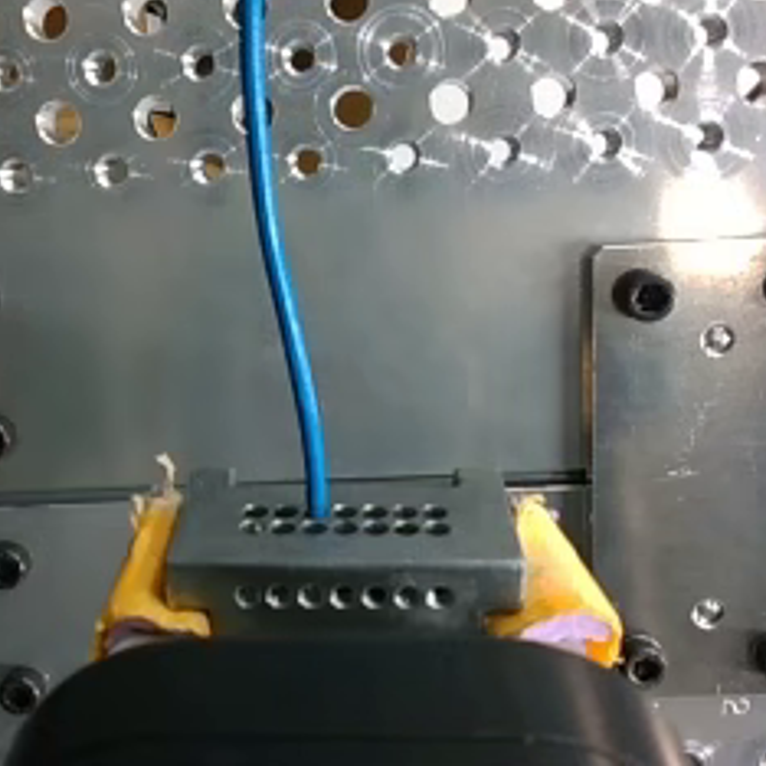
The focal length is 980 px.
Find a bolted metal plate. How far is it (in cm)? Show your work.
Location: (715, 378)
Endpoints: (716, 243), (716, 689)
Size in pixels = 689 - 243 = 446 px
Physical size ≈ 9.8 cm
Depth = focal length * physical size / size in pixels = 980 * 9.8 / 446 = 21.5 cm
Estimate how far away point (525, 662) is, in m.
0.079
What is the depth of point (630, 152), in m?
0.200
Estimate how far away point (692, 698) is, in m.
0.227
